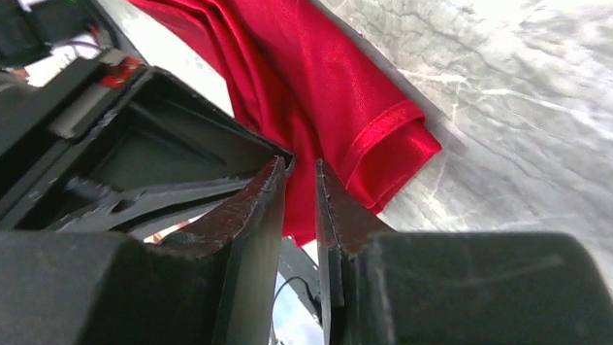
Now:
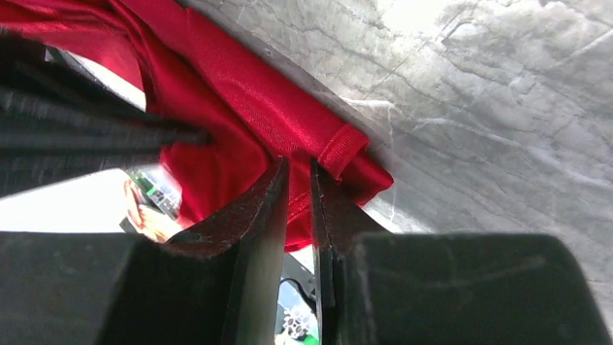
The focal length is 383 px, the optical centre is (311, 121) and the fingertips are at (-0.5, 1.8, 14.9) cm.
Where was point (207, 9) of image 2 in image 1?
out of view
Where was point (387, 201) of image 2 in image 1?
[434, 175]
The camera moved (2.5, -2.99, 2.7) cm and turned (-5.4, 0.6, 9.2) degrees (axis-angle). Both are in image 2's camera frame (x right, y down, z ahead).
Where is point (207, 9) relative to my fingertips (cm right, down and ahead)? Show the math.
Match in image 1: out of view, so can't triangulate
Estimated depth ≈ 13.3 cm
Right of the camera = (x − centre x) × depth ÷ focal length = (207 − 311) × 13.3 ÷ 383 = -3.6 cm
Down from the camera = (y − centre y) × depth ÷ focal length = (9 − 121) × 13.3 ÷ 383 = -3.9 cm
From the fingertips = (right, down, depth) − fingertips = (-3.6, -3.9, 13.3) − (-0.5, 1.8, 14.9) = (-3.1, -5.7, -1.6) cm
Between the fingers? no
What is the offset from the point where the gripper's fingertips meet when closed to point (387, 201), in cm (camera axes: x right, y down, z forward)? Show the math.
Match in image 1: (434, 175)
Lens distortion: small
With the camera's turn undone = (434, 175) rotated by (5.4, -0.6, -9.2) degrees = (433, 119)
Shift in y = 119 − 201 = -82 px
Pixels from centre = 119 − 121 = -2 px
Depth = (focal length × move down − pixels from centre × move ahead) ÷ shift = (383 × (-2.99) − (-2) × 2.7) ÷ (-82) = (-1145.17 − (-5.4)) ÷ (-82) = -1139.77 ÷ (-82) = 13.9 cm
Right of the camera = (x − centre x) × depth ÷ focal length = (387 − 311) × 13.9 ÷ 383 = 2.8 cm
Down from the camera = (y − centre y) × depth ÷ focal length = (201 − 121) × 13.9 ÷ 383 = 2.9 cm
From the fingertips = (right, down, depth) − fingertips = (2.8, 2.9, 13.9) − (-0.5, 1.8, 14.9) = (3.3, 1.1, -1.0) cm
Between the fingers? maybe
